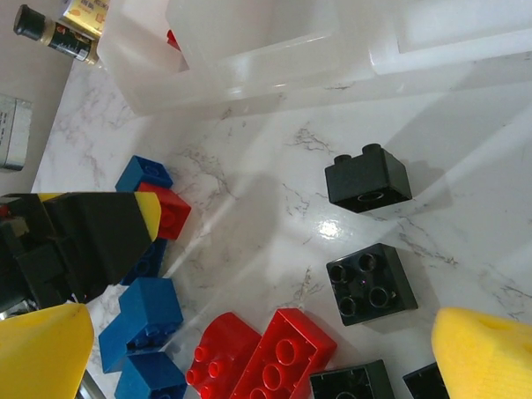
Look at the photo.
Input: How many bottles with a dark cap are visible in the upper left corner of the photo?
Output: There is one bottle with a dark cap in the upper left corner.
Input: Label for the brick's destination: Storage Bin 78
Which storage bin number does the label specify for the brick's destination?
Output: Storage Bin 78
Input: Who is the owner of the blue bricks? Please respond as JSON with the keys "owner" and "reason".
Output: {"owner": null, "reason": "The photo does not show who owns the blue bricks."}
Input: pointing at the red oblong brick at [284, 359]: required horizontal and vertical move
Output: Right: 11 mm, down: 84 mm.
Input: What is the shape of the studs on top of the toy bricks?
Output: The studs are round and cylindrical.
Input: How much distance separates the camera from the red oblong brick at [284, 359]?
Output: Around 181 mm.
